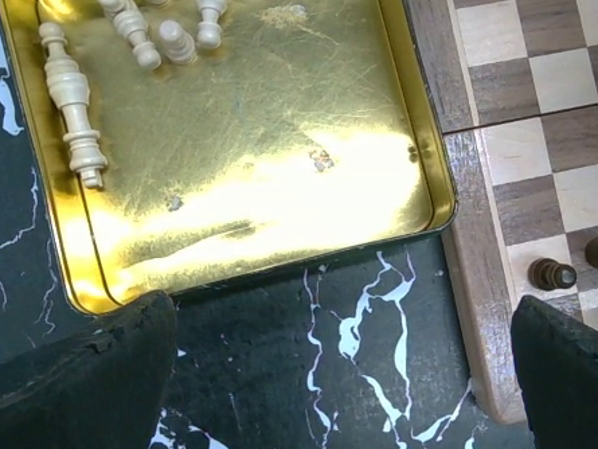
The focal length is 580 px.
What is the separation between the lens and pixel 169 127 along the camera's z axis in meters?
0.299

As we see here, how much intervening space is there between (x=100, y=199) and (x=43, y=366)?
21.3 centimetres

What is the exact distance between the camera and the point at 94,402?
10.5cm

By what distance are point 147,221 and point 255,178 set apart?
58 mm

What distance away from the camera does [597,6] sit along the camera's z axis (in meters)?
0.276

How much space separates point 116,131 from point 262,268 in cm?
10.0

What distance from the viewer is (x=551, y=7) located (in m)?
0.277

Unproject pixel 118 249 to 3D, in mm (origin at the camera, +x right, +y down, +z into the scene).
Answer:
(-88, 12, 296)

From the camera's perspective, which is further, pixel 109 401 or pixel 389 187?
pixel 389 187

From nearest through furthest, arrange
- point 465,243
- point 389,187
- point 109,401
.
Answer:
point 109,401 → point 465,243 → point 389,187

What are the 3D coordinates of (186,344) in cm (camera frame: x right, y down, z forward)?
(-5.6, 6.1, 29.8)

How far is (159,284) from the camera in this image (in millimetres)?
295

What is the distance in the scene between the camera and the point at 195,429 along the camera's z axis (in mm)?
295

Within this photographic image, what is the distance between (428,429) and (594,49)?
0.209m

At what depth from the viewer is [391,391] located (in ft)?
0.966

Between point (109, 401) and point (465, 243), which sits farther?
point (465, 243)

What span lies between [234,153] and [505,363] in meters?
0.168

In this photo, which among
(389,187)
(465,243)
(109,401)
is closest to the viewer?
(109,401)

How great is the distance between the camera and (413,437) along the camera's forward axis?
0.293 metres

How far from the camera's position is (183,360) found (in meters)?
0.297

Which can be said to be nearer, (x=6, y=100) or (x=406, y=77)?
(x=406, y=77)

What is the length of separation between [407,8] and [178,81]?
0.119 metres

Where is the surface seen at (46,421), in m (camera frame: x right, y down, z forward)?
(-0.037, 0.029, 0.088)
